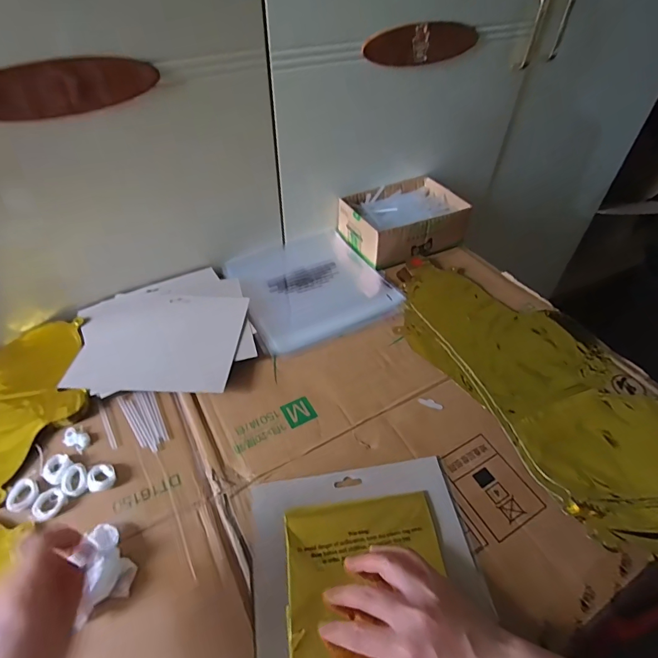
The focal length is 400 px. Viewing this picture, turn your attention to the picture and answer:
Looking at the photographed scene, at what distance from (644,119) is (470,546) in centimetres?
115.7

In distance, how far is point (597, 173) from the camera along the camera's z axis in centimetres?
110.6

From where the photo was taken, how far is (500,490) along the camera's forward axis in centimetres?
40.9

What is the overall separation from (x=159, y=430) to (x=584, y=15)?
138.3cm

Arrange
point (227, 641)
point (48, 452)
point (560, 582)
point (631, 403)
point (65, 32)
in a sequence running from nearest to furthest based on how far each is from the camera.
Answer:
point (227, 641) → point (560, 582) → point (48, 452) → point (631, 403) → point (65, 32)

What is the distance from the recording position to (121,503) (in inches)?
15.42

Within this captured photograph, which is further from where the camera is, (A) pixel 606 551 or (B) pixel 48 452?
(B) pixel 48 452

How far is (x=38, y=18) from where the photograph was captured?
0.88 meters

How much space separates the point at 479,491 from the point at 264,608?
0.753ft

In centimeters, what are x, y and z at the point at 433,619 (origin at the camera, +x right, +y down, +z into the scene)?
(7.8, 21.5, 29.9)

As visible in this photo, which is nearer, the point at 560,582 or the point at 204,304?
the point at 560,582

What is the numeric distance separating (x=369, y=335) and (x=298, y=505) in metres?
0.24

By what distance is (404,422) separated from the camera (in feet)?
1.50

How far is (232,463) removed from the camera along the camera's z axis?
42.2 centimetres

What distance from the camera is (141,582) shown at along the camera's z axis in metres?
0.34

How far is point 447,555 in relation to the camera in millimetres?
366

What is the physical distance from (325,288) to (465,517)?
36.0 cm

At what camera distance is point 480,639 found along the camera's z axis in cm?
29.7

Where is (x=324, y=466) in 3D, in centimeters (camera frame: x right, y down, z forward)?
(-0.4, 14.4, 42.2)

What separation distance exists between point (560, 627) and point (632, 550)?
4.16 inches

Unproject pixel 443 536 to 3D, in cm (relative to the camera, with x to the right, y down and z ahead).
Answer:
(10.7, 19.4, 37.7)

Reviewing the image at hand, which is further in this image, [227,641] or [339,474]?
[339,474]

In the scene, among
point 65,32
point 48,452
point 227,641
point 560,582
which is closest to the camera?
point 227,641
